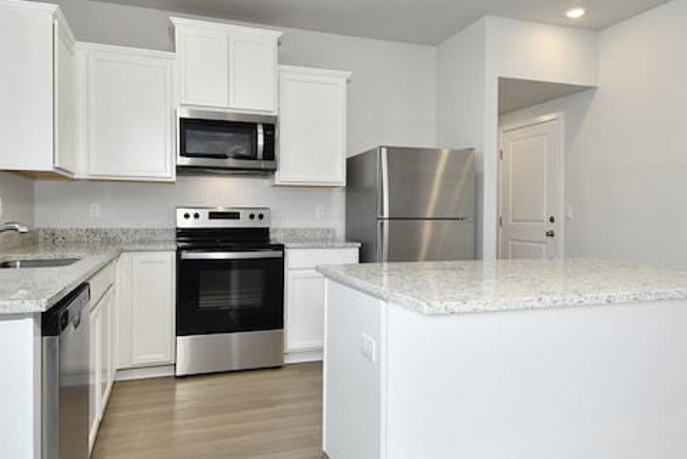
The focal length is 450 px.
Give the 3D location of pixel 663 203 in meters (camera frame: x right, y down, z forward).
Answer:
(2.44, -0.20, 3.60)

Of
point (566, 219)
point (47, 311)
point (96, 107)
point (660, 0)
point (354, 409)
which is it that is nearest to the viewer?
point (47, 311)

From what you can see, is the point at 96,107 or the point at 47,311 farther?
the point at 96,107

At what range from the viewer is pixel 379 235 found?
3.37m

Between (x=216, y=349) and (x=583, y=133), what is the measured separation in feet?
12.2

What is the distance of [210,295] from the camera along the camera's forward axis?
120 inches

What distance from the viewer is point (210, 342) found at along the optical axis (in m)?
3.05

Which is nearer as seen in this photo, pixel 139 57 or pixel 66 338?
pixel 66 338

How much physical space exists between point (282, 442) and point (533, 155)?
392 centimetres

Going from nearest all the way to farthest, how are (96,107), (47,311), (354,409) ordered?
(47,311)
(354,409)
(96,107)

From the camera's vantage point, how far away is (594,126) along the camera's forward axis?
415 centimetres

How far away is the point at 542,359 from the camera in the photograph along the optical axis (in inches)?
62.7

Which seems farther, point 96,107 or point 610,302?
point 96,107

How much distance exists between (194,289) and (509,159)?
149 inches

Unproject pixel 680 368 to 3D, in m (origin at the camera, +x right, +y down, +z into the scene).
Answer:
(1.29, 0.53, 1.82)

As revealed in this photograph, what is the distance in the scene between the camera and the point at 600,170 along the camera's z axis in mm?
4097

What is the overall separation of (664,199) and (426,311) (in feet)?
10.8

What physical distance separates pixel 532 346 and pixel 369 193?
207 centimetres

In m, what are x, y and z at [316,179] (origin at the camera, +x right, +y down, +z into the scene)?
(-0.22, -0.40, 3.55)

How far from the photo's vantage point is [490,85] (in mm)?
3731

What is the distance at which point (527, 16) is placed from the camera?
3.72 m

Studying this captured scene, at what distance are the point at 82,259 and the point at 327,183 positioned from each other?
193 centimetres

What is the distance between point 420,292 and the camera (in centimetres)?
137
